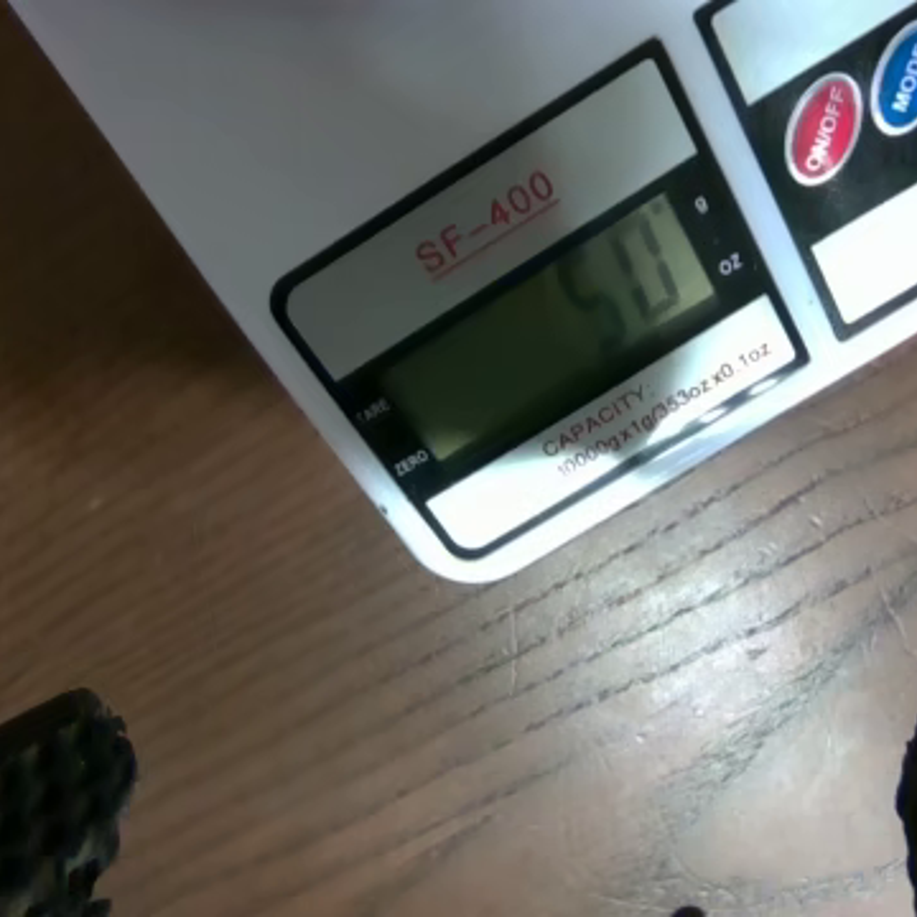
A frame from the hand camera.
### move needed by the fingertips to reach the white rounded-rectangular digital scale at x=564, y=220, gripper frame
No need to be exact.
Right: 1 cm / up: 5 cm / forward: 6 cm.

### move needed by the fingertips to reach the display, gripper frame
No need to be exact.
Right: 0 cm / up: 3 cm / forward: 5 cm.

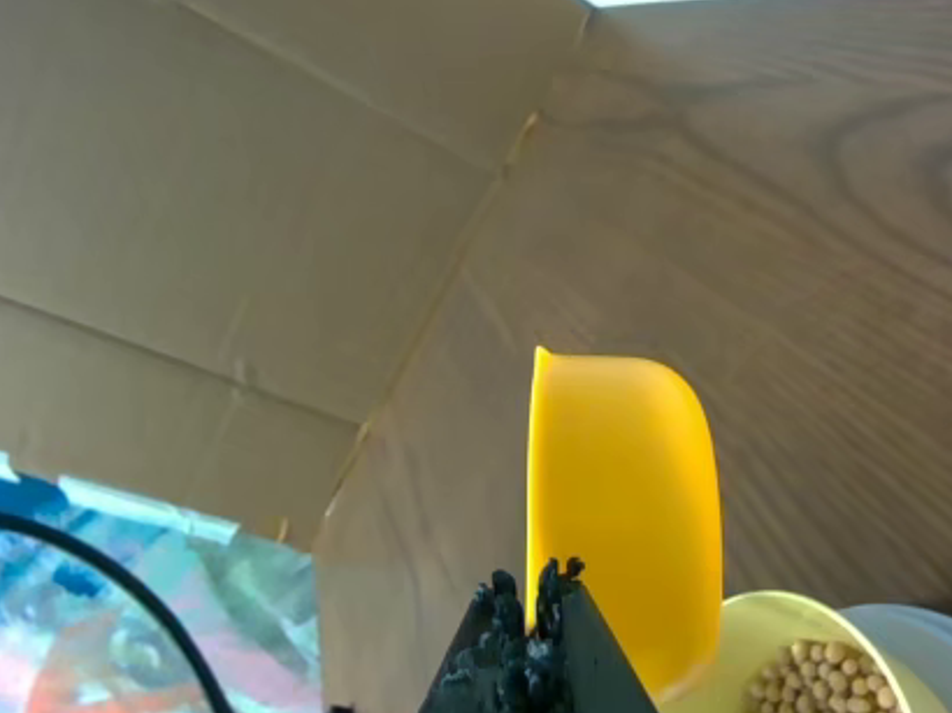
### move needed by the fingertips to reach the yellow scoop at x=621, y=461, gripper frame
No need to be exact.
Right: 2 cm / up: 1 cm / forward: 3 cm.

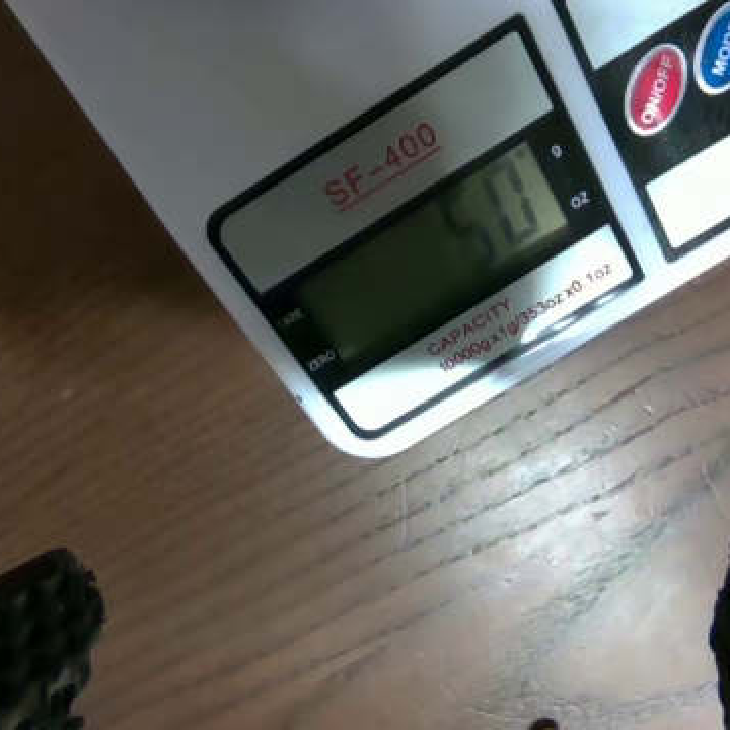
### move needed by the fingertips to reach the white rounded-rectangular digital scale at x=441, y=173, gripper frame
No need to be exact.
Right: 1 cm / up: 5 cm / forward: 6 cm.

